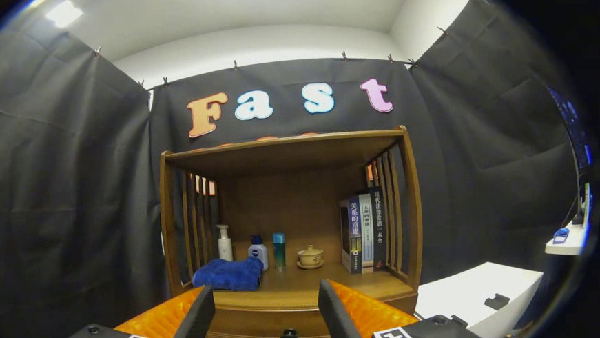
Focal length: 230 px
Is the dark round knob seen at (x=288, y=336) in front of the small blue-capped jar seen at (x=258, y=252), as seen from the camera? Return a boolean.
True
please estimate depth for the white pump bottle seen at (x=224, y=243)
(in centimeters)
69 cm.
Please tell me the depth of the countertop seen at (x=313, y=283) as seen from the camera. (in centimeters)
55 cm.
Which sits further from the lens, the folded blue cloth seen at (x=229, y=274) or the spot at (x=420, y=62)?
The spot at (x=420, y=62).
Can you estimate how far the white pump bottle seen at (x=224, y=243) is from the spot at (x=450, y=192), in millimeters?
1402 mm.
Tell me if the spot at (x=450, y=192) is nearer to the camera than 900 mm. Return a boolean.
False
